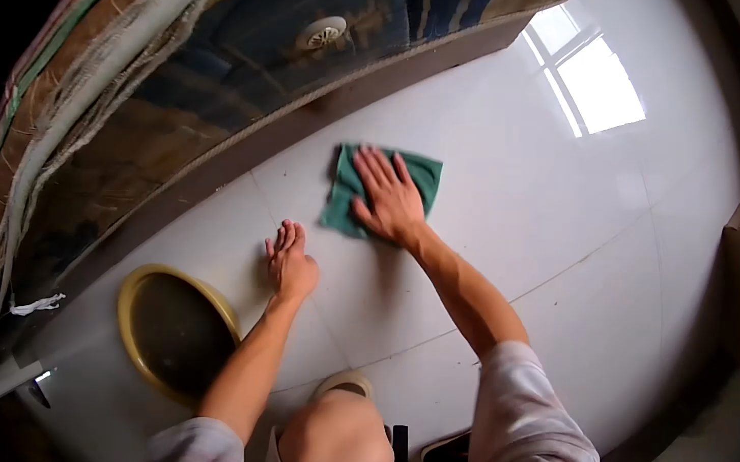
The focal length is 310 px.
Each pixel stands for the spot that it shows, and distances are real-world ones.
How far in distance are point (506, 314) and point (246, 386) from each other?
1.106 ft

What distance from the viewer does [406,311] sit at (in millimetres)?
587

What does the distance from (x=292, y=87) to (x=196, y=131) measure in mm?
96

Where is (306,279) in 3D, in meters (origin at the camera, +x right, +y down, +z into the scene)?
(-0.102, 0.079, 0.496)

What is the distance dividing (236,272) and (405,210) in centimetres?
36.7

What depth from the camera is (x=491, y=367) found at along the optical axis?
0.322 meters

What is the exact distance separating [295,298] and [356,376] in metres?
0.256

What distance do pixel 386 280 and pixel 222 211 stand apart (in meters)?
0.359

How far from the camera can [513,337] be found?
35.1 cm

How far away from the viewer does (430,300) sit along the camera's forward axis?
59.2 centimetres

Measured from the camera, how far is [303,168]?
1.863ft

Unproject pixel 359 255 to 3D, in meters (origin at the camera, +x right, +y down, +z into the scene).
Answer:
(-0.020, 0.044, 0.571)

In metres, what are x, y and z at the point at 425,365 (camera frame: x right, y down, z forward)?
(0.121, 0.282, 0.605)

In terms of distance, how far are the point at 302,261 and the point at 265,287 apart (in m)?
0.154

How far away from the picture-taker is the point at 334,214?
0.564 m

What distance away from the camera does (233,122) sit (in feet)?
0.861

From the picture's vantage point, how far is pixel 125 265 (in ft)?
2.047

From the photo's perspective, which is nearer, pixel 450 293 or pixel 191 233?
pixel 450 293

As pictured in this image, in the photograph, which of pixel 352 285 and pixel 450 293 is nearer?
pixel 450 293

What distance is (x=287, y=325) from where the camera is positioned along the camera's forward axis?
16.89 inches
